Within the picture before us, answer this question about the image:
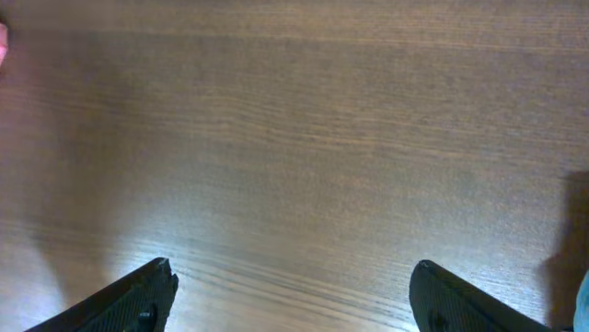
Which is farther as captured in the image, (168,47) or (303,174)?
(168,47)

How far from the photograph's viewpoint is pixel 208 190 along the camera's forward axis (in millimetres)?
326

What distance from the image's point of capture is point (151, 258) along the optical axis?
349 millimetres

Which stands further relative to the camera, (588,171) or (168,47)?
(168,47)

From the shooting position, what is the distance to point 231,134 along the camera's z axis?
0.316 meters

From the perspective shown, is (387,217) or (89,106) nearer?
(387,217)

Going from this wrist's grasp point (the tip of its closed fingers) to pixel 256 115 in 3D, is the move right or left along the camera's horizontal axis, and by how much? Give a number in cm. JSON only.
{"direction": "left", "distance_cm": 3.6}

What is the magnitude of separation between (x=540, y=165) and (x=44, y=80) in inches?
21.31

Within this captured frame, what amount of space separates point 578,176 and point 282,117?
263 millimetres

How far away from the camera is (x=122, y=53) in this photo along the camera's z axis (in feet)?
1.107

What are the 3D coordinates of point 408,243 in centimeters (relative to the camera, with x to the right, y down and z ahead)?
(11.1, 7.5, 28.4)

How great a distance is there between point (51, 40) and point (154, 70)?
14.7 centimetres

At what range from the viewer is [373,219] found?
0.950 feet

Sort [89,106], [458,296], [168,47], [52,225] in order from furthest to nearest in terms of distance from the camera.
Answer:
[52,225] > [89,106] > [168,47] > [458,296]

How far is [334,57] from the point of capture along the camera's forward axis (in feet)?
0.940

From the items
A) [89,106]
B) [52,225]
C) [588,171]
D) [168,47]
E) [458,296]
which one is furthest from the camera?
[52,225]

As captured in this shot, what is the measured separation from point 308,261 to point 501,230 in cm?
18.0

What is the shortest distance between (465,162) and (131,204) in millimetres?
359

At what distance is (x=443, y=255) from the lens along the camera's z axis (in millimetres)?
278

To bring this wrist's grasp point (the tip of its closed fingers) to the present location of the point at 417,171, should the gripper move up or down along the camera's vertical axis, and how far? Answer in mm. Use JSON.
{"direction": "up", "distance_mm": 29}

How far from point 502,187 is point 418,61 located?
5.34 inches

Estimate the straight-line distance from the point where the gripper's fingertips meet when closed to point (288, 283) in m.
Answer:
0.237

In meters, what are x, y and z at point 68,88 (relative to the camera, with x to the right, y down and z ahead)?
(-0.270, -0.093, 0.358)

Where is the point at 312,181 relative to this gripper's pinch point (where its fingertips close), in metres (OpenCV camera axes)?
(0.021, -0.019, 0.205)

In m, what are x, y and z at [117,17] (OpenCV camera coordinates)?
(-0.198, -0.168, 0.335)

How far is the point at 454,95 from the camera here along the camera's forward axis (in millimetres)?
266

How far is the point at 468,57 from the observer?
0.857 feet
